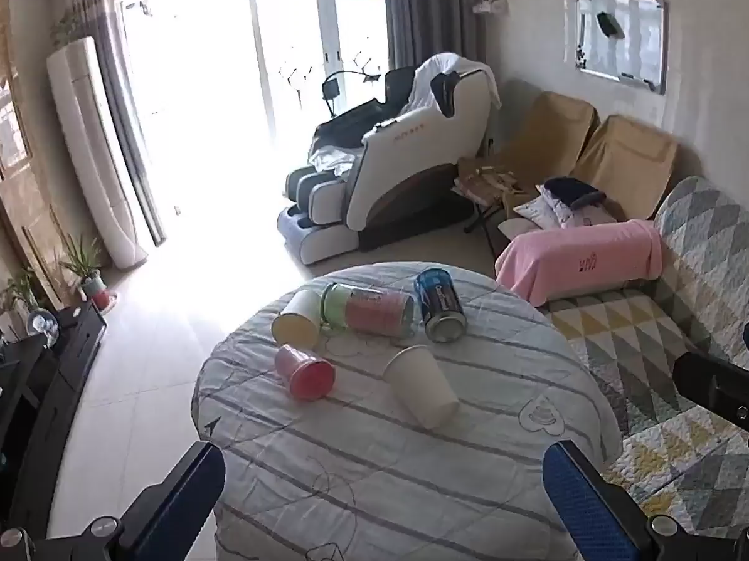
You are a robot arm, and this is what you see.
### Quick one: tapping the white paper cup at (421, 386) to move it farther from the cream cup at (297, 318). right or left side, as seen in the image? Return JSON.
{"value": "left"}

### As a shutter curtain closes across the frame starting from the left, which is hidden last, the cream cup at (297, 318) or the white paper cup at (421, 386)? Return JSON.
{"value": "the white paper cup"}

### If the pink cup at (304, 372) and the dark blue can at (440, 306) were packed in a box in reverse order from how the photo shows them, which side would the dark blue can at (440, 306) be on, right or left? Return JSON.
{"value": "left"}

